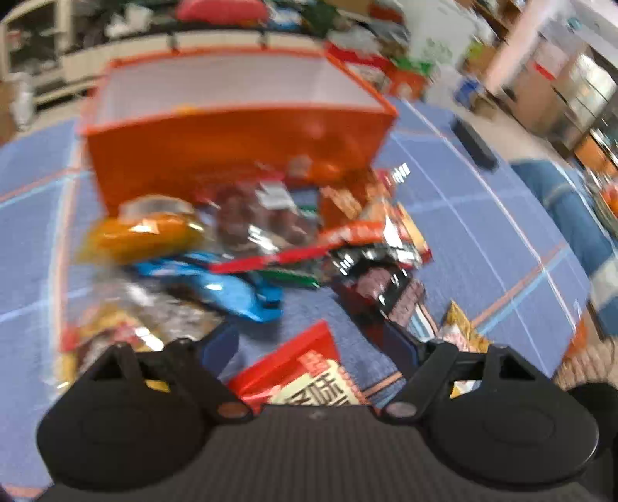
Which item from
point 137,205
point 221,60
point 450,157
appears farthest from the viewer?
point 450,157

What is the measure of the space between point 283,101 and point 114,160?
27.6 cm

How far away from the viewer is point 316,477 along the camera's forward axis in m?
0.04

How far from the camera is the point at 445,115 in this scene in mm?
627

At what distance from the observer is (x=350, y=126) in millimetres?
253

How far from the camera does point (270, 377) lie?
17.0 cm

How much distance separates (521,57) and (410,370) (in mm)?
4568

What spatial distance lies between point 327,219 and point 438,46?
2.06 metres

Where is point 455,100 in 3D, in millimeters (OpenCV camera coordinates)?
(1144, -1299, 1955)

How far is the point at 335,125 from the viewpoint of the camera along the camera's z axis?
0.24 meters

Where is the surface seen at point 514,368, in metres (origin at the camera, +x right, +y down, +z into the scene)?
(0.064, 0.037, 0.073)

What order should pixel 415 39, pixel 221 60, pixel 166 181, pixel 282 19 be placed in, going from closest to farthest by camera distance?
1. pixel 166 181
2. pixel 221 60
3. pixel 282 19
4. pixel 415 39

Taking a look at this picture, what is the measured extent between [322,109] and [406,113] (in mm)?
403

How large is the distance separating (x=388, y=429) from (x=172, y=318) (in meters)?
0.16

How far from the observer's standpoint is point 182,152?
19.5 cm

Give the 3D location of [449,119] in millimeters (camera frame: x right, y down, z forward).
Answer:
(333, -350, 623)

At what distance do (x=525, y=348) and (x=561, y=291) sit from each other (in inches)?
8.16

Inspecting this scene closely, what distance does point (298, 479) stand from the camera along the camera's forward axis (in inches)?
1.63

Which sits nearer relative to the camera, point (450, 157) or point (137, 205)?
point (137, 205)

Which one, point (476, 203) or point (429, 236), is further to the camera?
point (476, 203)

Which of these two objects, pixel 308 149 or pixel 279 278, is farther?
pixel 308 149

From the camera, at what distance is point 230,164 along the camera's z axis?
0.23 metres

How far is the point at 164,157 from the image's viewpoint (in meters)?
0.19
